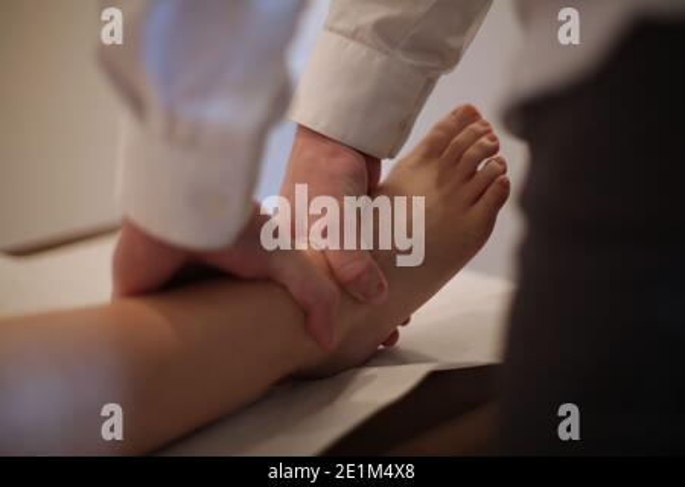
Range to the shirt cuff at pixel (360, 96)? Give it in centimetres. 85.2 centimetres
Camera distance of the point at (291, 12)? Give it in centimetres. 62.1 centimetres
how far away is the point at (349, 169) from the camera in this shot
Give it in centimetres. 84.6 centimetres
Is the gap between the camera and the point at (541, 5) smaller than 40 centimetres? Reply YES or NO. NO
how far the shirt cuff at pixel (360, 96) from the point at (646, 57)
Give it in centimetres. 33.0 centimetres
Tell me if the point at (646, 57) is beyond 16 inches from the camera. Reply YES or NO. YES
